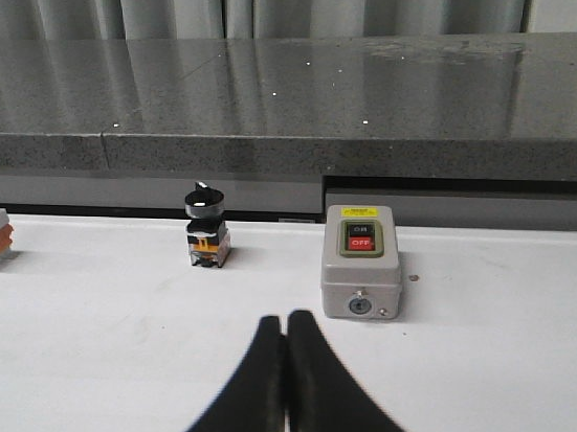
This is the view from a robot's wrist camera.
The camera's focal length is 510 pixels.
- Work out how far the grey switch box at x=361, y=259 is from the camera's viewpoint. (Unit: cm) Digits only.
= 38.2
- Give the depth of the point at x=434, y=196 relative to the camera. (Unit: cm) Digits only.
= 51.1
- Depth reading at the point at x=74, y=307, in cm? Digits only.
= 42.4
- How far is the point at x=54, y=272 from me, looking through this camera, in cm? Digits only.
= 47.1
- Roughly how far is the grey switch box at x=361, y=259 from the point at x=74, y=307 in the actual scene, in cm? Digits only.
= 23.7
